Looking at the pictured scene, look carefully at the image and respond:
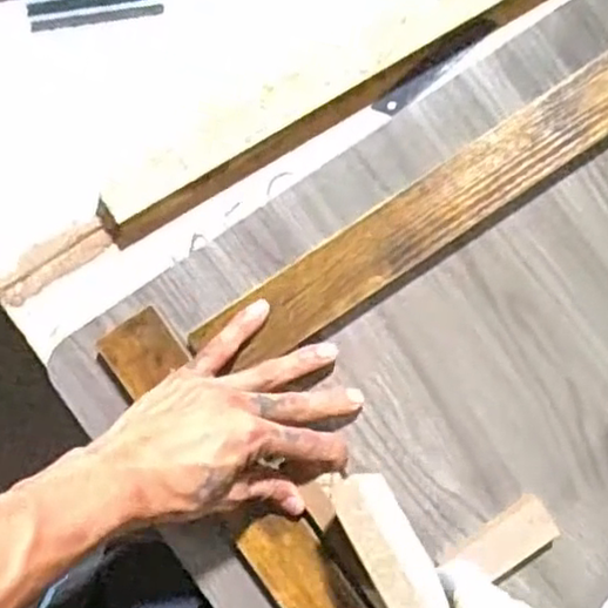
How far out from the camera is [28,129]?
54.2 centimetres

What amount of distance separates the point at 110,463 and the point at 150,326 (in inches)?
4.15

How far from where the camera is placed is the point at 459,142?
0.517m

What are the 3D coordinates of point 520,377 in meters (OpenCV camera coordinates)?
(0.148, 0.050, 0.523)

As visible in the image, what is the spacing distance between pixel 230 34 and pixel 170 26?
4.0 centimetres

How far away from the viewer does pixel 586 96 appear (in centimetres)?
51.2

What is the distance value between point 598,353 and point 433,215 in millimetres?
150

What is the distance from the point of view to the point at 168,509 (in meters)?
0.433

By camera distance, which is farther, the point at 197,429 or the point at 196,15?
the point at 196,15

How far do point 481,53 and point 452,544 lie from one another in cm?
33.5

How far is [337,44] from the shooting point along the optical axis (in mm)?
523

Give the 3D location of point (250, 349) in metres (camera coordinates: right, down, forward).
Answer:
(-0.034, 0.030, 0.508)

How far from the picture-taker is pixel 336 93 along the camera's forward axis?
0.523m

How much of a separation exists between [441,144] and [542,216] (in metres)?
0.085

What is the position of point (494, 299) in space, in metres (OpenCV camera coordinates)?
(0.130, -0.003, 0.524)

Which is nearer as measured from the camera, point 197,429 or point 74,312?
point 197,429

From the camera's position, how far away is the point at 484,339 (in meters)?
0.524

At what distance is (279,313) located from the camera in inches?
20.07

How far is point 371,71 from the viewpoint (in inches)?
20.53

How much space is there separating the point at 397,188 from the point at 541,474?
221mm
